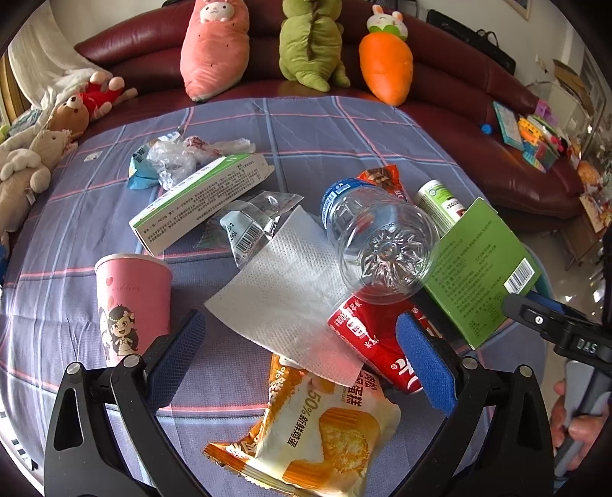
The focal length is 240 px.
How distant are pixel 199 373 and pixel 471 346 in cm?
22.7

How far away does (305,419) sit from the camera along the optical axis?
0.11 meters

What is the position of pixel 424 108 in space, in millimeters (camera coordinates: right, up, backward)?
(532, 598, -763)

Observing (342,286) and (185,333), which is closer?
(185,333)

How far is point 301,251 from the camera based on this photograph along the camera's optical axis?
0.655 ft

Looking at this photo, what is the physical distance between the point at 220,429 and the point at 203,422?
0.051 feet

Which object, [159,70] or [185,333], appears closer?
[185,333]

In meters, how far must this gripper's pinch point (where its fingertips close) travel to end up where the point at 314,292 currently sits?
0.08

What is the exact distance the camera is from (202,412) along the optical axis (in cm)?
14.3

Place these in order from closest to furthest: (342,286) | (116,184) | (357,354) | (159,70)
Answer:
1. (357,354)
2. (342,286)
3. (116,184)
4. (159,70)

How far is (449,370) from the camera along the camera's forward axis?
0.06m

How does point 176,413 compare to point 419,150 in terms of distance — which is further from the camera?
point 419,150

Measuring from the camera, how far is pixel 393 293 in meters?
0.14

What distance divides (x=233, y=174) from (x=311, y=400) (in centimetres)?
20.5

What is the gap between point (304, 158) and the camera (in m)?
0.33

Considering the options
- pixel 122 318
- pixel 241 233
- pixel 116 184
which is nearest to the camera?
pixel 122 318

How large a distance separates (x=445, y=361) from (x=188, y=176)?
11.88 inches

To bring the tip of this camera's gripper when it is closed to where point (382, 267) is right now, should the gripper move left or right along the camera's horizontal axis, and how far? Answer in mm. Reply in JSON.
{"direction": "right", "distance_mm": 49}

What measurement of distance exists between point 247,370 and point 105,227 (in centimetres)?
25.7

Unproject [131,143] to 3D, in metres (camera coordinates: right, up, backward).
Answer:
(-0.333, 0.210, -0.346)

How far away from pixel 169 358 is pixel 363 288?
0.11 meters

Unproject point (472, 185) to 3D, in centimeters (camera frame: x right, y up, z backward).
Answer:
(33.5, 12.1, -35.0)

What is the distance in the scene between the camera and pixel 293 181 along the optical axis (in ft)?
0.97

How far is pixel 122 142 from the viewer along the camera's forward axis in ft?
1.15

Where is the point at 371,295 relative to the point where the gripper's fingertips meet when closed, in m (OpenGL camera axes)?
(0.044, 0.006, -0.006)

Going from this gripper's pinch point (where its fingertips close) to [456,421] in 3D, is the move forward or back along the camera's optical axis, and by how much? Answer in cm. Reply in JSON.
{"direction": "back", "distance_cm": 9.1}

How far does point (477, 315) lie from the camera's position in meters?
0.15
